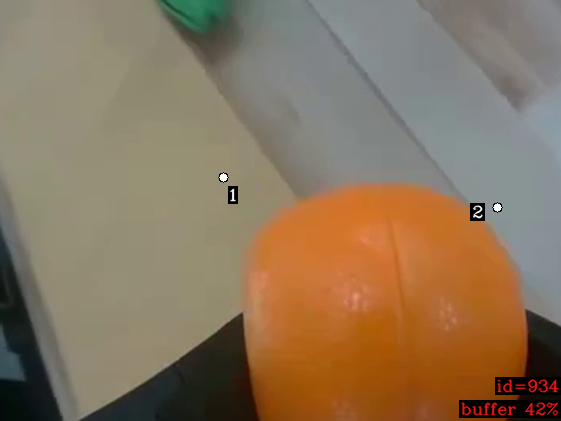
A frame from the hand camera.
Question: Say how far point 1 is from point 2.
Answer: 14.7 centimeters.

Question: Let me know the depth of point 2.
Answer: 22.5 centimeters.

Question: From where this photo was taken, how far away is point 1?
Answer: 29.2 centimeters.

